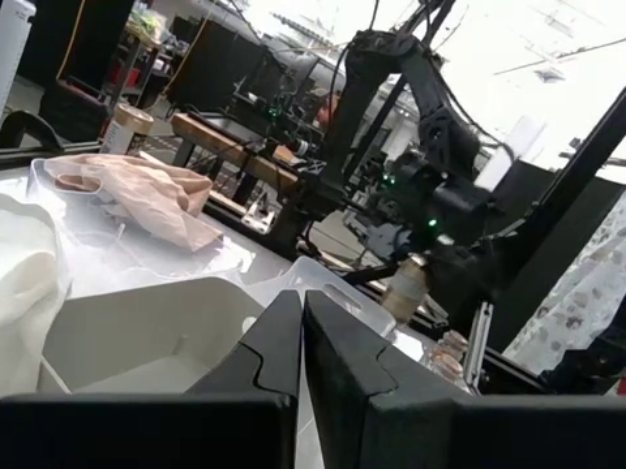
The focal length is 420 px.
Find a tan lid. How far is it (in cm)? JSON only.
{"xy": [131, 116], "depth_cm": 64.0}
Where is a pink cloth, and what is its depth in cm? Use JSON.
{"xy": [161, 190], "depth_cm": 56.6}
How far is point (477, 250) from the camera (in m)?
0.767
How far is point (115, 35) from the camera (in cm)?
341.9
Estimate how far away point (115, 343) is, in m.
0.297
